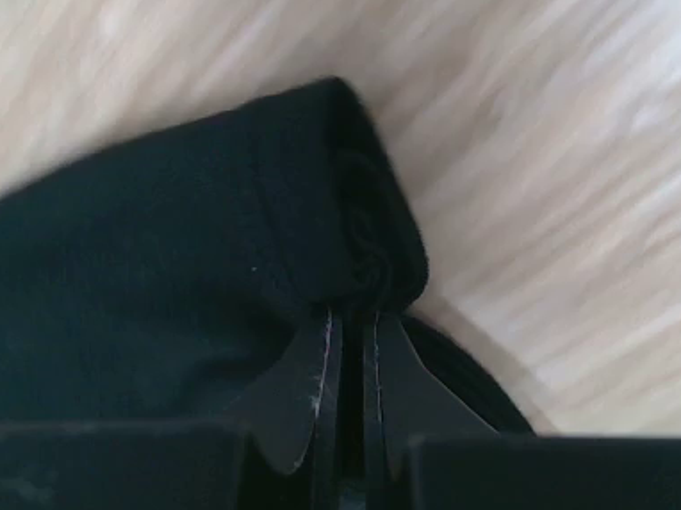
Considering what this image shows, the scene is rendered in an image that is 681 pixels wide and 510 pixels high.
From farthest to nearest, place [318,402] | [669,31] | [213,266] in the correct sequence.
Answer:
[213,266], [669,31], [318,402]

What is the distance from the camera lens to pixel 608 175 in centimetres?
13.1

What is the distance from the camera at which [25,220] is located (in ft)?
0.569

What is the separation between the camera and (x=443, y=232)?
14.6 cm

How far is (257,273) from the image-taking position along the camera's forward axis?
0.160 m

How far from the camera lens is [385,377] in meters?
0.101

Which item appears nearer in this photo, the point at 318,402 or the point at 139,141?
the point at 318,402

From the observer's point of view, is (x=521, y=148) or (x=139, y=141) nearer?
(x=521, y=148)

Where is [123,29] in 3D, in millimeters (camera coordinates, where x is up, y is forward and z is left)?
(47, 145, 45)

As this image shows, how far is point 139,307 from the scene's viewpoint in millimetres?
174

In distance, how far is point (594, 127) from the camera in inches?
5.02

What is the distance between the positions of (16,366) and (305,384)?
0.434ft

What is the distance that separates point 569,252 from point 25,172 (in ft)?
0.415

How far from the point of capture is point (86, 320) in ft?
0.596

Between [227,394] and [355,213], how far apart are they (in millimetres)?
63

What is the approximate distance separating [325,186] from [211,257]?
1.37 inches

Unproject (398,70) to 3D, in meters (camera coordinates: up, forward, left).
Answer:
(0.035, 0.133, -0.011)

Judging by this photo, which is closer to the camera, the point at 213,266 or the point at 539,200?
the point at 539,200

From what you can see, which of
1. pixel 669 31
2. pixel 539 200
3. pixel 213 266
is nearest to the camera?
pixel 669 31

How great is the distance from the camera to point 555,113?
0.128 m

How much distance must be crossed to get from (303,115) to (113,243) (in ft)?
0.201

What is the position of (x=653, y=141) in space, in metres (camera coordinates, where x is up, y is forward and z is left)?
(0.021, 0.126, -0.058)
